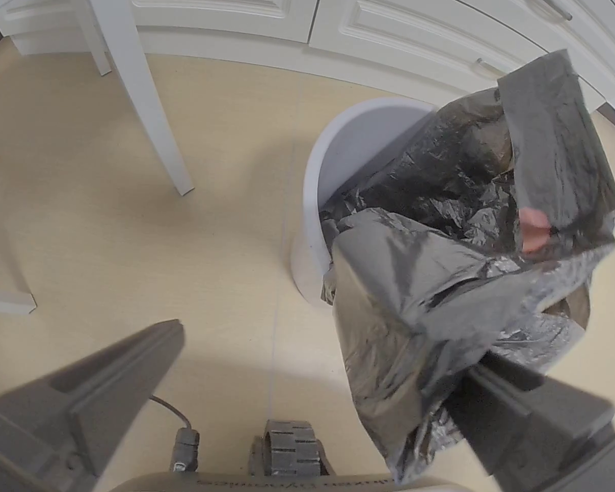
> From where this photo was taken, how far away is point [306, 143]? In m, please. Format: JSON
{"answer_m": 0.462}
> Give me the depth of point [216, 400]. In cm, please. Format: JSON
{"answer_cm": 34.4}
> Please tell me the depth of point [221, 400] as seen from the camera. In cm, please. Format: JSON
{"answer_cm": 34.5}
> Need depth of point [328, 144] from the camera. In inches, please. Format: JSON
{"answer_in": 7.5}
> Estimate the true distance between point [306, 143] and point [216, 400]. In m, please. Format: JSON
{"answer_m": 0.446}
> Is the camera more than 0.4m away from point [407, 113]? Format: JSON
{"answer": false}
